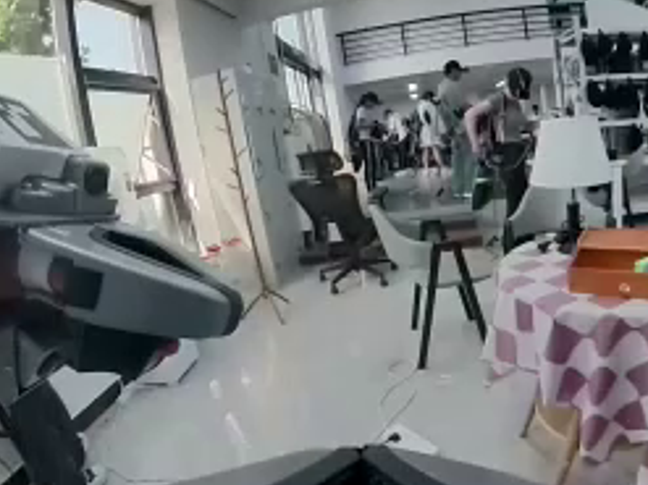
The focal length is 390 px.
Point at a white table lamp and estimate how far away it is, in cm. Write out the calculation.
Position in the image: (567, 163)
Endpoints: (533, 183), (602, 183)
Size in pixels = 602 − 533 = 69 px
Real size ≈ 17.3 cm
Depth = focal length × real size ÷ size in pixels = 390 × 17.3 ÷ 69 = 97.8 cm
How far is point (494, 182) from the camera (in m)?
3.020
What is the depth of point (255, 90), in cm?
328.8
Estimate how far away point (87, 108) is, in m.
2.210
